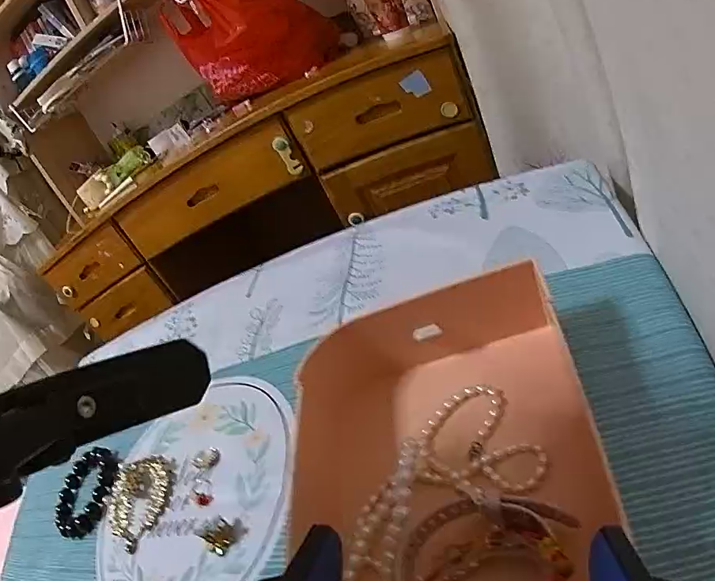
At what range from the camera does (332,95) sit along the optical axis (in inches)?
34.92

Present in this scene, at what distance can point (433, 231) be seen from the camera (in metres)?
0.388

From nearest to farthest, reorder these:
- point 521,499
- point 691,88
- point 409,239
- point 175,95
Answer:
point 691,88 < point 521,499 < point 409,239 < point 175,95

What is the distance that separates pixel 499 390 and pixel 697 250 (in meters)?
0.122

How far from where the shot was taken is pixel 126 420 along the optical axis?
0.364 ft

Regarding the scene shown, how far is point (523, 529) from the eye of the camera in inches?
6.13

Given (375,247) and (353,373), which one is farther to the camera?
(375,247)

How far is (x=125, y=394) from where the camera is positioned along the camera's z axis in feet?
0.365

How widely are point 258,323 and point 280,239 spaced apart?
80.2 centimetres

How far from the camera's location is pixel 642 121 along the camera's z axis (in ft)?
0.650

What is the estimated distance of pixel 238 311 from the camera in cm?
44.3

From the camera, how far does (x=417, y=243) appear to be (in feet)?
1.258

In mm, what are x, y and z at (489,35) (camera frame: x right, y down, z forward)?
(132, -309, 502)

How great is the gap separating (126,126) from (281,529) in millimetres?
1609

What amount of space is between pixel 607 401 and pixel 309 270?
28.9 centimetres

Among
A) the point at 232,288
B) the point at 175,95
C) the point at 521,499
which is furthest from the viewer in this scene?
the point at 175,95

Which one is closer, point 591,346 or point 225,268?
point 591,346

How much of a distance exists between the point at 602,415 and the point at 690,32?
17.2cm

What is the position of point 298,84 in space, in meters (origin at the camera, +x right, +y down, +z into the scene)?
(-0.143, -0.444, 0.974)

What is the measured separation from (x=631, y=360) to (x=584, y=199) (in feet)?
0.541

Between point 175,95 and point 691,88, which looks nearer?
point 691,88

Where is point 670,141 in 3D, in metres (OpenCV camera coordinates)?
(0.126, -0.073, 0.170)

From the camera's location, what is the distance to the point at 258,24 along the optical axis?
93.5 cm
